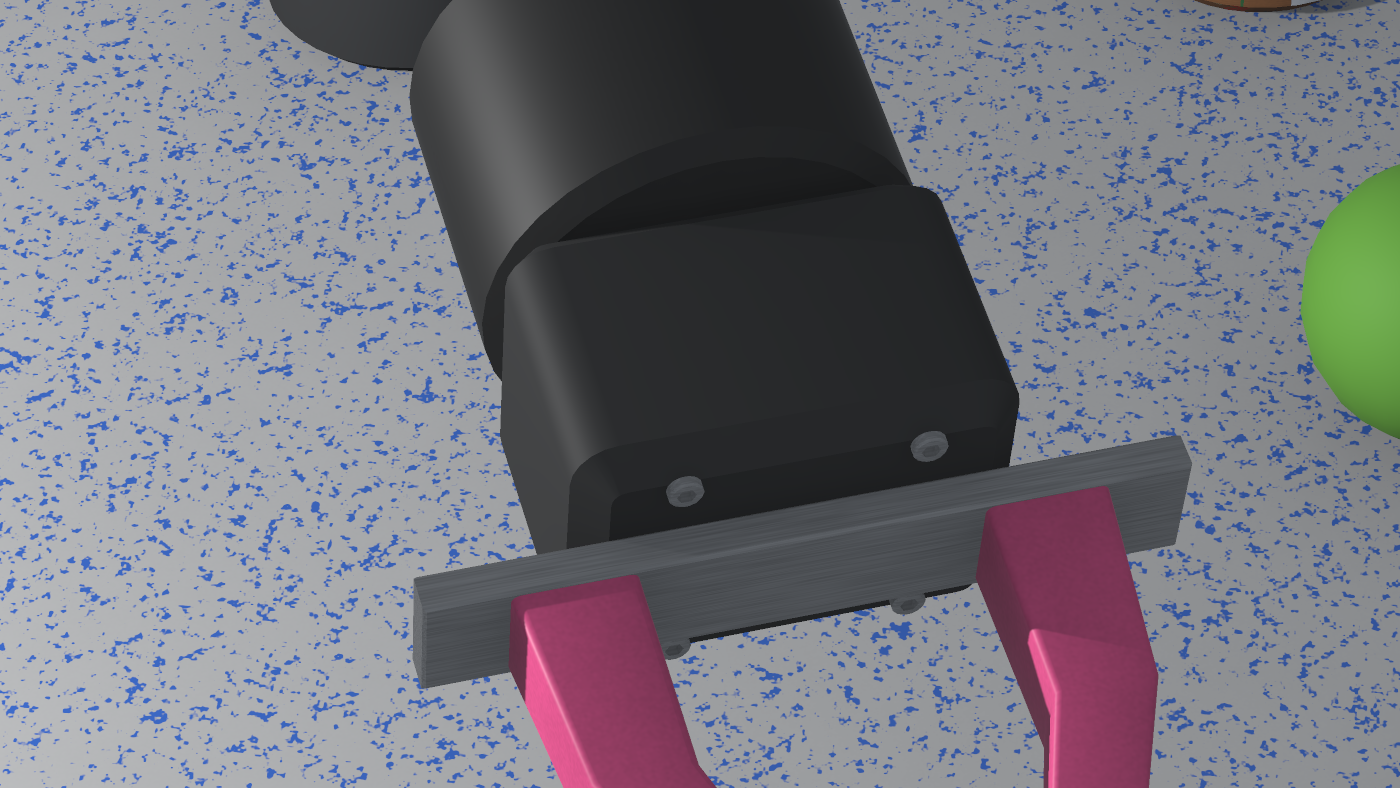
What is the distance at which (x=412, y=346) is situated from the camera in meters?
1.052

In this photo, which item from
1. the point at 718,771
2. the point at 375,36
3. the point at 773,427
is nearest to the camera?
the point at 773,427

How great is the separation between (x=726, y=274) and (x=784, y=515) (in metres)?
0.034

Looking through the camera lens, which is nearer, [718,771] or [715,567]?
[715,567]

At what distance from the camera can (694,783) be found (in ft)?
2.094

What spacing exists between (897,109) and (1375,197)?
14.3 centimetres

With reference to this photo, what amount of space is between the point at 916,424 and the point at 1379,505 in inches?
14.52

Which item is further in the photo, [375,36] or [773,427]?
[375,36]

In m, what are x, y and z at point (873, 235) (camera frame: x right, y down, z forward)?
(0.024, -0.022, 0.678)

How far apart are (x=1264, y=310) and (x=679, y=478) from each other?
0.424 m

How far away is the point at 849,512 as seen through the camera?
665mm

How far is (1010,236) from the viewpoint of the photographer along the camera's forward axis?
1.076m

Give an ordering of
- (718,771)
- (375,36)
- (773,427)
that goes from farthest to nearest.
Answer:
(375,36)
(718,771)
(773,427)

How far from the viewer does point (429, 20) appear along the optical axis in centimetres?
110.7

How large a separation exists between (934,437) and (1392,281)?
1.144 feet

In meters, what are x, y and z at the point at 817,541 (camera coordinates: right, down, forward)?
(0.016, 0.020, 0.663)

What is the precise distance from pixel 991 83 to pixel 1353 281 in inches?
5.70

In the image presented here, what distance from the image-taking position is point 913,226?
2.228ft

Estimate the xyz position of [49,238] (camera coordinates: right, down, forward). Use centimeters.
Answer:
(-14.2, -3.4, 107.9)

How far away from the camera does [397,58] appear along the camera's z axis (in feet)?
3.655

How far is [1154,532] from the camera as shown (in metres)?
0.683

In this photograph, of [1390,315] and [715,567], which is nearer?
[715,567]

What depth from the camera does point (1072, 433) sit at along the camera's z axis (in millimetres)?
1029
